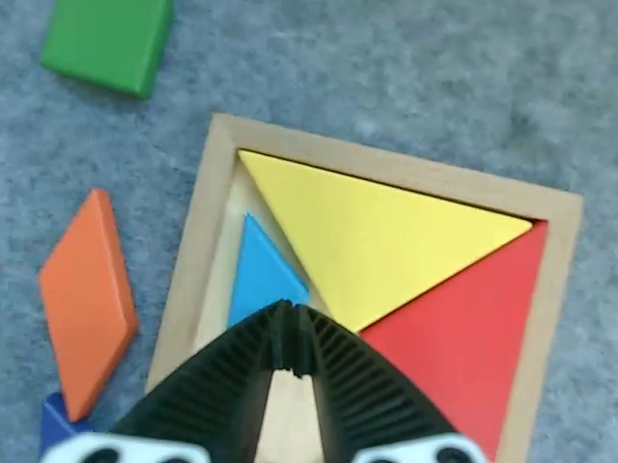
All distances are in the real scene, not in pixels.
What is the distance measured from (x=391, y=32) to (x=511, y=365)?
11.6 centimetres

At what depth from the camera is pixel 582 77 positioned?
0.147 meters

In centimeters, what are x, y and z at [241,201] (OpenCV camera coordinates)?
(-2.7, -1.0, 14.7)

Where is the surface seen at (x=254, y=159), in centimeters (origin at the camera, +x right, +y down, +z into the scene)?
(-2.2, -2.3, 14.1)

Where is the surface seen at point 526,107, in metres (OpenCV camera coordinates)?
(0.069, -0.042, 0.147)

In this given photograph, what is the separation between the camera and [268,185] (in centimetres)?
14.0

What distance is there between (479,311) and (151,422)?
0.323 ft

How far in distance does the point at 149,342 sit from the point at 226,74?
96 millimetres

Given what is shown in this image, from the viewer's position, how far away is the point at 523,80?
0.148 meters

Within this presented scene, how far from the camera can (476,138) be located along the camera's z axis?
14.8 cm

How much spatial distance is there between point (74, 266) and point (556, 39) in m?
0.177

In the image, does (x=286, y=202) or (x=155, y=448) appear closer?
(x=155, y=448)

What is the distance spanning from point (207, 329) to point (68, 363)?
4.4cm

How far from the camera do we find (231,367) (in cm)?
9.6

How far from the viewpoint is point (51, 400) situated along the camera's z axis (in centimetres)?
14.1

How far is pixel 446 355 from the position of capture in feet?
0.444

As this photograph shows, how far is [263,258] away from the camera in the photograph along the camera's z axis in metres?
0.144

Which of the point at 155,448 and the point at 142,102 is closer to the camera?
the point at 155,448

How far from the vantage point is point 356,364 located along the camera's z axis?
9.8cm

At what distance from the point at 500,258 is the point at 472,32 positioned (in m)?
0.078

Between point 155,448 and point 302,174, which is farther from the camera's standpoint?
point 302,174
